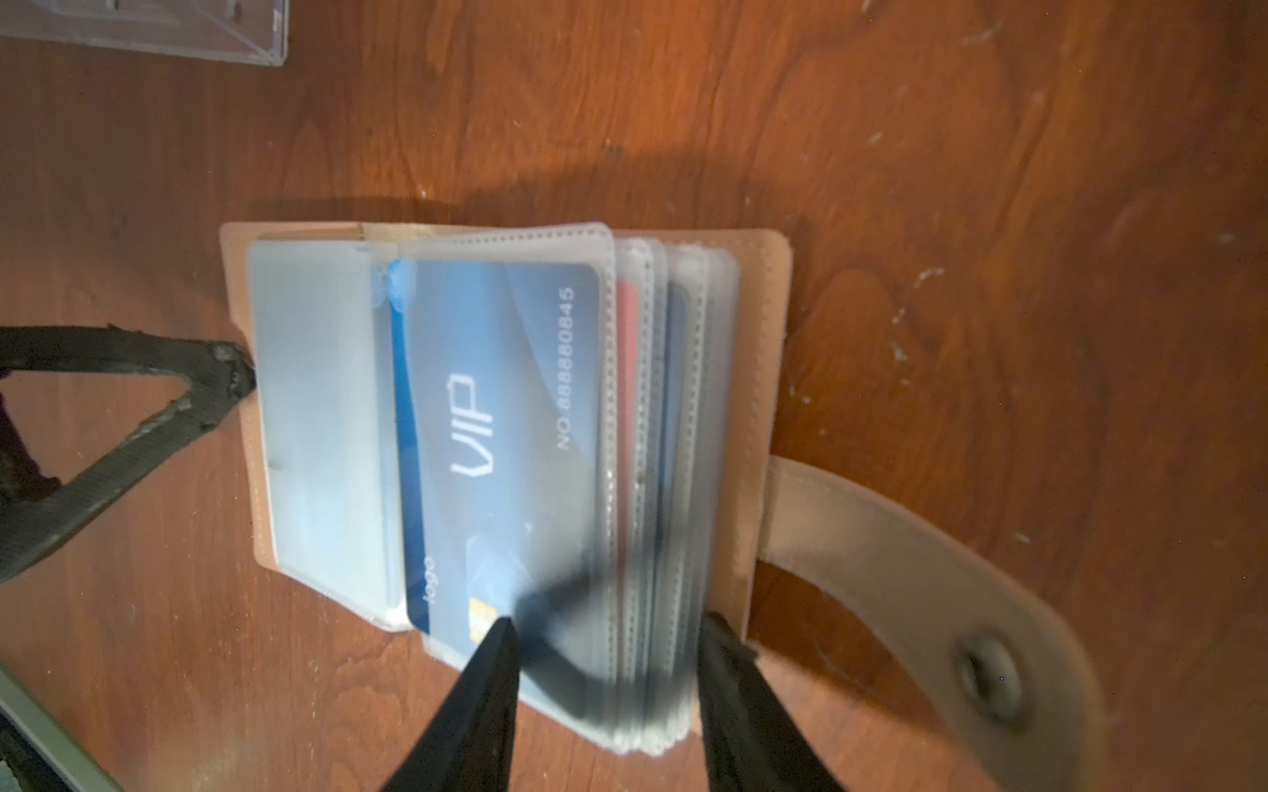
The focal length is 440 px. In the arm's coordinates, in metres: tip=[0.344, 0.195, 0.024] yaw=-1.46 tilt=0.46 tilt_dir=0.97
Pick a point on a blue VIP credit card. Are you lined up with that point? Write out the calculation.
Blue VIP credit card: pixel (493, 410)
Going straight down, the gripper lands at: (614, 642)
Error right in the image ≈ -0.021 m
Error up in the image ≈ 0.048 m
Image right, in the arm's axes = (cos(yaw), sin(yaw)) = (cos(-1.46), sin(-1.46)) = (0.111, -0.994)
Image up, in the arm's axes = (-sin(yaw), cos(yaw)) = (0.994, 0.111)
Move = error right × image right + error up × image up = -0.021 × (0.111, -0.994) + 0.048 × (0.994, 0.111) = (0.045, 0.026) m
Goal = tip + move = (0.344, 0.195) + (0.045, 0.026) = (0.389, 0.221) m
Distance to move = √(0.045² + 0.026²) = 0.052 m
Lined up (within 0.02 m)? 0.052 ≥ 0.02, so no
